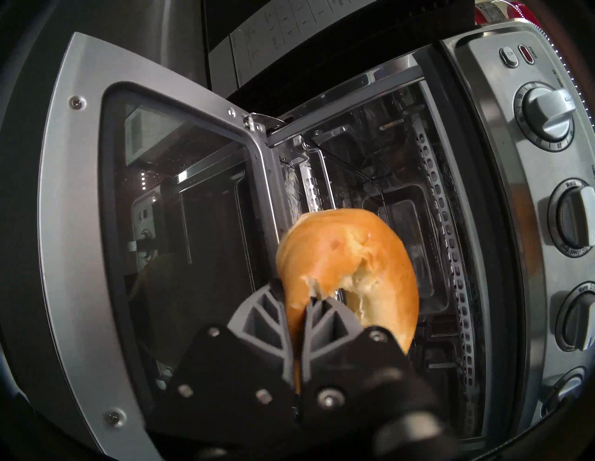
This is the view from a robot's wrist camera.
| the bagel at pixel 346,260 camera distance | 11 cm |
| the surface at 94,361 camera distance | 7 cm |
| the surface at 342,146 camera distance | 26 cm |
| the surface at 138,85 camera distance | 12 cm |
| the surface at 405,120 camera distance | 23 cm |
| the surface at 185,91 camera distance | 15 cm |
